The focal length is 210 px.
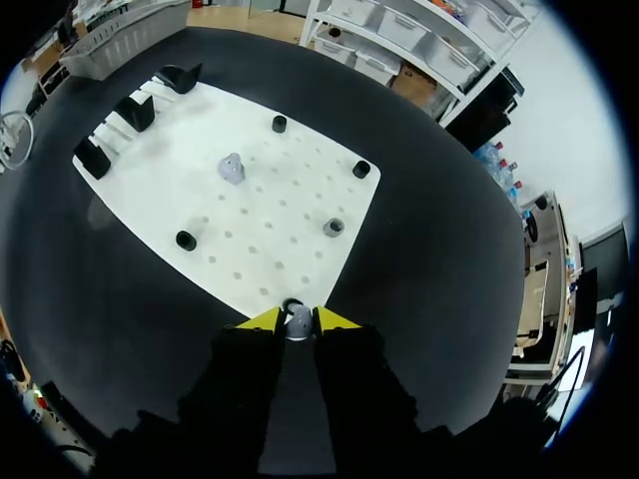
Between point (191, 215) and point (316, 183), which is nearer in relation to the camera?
point (191, 215)

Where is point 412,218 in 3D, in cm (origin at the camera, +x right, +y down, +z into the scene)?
(10.1, -1.4, 18.3)

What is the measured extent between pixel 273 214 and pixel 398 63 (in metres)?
1.651

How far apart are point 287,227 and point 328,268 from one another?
0.135 ft

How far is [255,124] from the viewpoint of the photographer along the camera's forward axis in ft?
0.542

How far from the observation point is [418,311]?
158 mm

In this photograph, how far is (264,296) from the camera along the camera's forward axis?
12.9 centimetres

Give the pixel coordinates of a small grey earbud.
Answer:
[298, 321]

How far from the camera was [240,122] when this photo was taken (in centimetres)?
16.3

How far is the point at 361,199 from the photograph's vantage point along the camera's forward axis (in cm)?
16.7

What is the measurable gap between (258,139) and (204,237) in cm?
9.1

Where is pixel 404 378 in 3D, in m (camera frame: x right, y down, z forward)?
(0.086, 0.128, 0.137)

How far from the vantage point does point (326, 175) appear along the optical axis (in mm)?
166

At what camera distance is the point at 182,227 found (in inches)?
5.04

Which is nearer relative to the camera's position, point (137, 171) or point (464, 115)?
point (137, 171)

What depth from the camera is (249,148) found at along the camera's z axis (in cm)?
15.7

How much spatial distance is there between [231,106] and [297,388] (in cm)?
24.5

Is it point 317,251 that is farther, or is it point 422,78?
point 422,78
